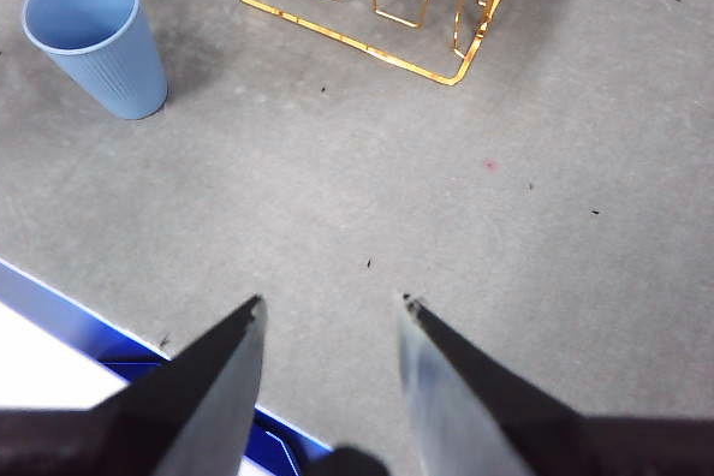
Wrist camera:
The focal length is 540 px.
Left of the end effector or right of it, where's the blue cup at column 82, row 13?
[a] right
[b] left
b
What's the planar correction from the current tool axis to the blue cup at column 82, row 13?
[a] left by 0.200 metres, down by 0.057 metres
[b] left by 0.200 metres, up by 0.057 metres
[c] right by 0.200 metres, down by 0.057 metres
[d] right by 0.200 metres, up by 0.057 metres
b
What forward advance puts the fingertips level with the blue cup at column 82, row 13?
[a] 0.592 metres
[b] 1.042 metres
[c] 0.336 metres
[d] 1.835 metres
c
